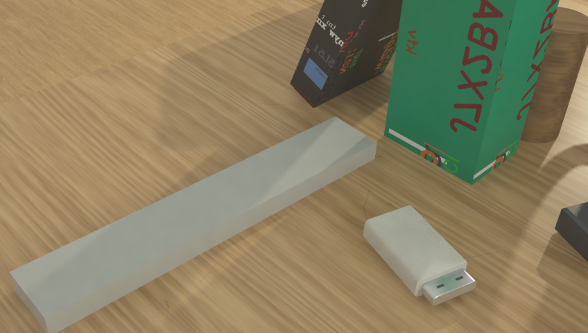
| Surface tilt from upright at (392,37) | 21° |
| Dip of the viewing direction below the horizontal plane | 37° |
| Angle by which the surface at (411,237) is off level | 0° |
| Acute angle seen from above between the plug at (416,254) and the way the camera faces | 30° |
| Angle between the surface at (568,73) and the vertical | 0° |
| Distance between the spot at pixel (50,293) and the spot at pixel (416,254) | 15 centimeters |
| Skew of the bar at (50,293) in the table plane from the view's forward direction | 47° |
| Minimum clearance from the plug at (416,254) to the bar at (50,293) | 4 centimeters |
